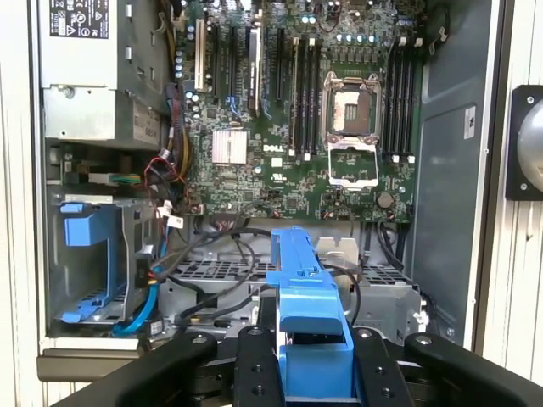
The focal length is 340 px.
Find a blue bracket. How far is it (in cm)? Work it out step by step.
Pixel: (316, 370)
Edge pixels: (279, 318), (342, 308)
Size in pixels = √((342 − 279)² + (318 − 308)²) = 64 px
True size ≈ 2.0 cm
Depth = focal length × true size / size in pixels = 340 × 2.0 / 64 = 10.6 cm
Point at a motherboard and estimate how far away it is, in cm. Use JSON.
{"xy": [302, 88], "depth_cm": 43.8}
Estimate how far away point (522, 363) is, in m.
0.509
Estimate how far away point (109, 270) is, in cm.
36.0
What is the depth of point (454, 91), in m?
0.368
